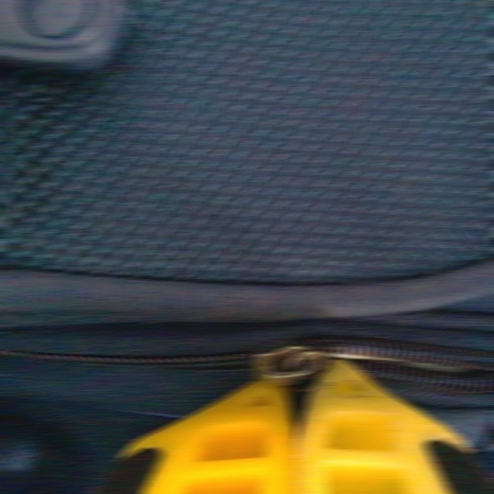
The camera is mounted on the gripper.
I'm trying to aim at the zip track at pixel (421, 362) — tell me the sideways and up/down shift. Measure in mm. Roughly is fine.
27 millimeters to the right, 6 millimeters up
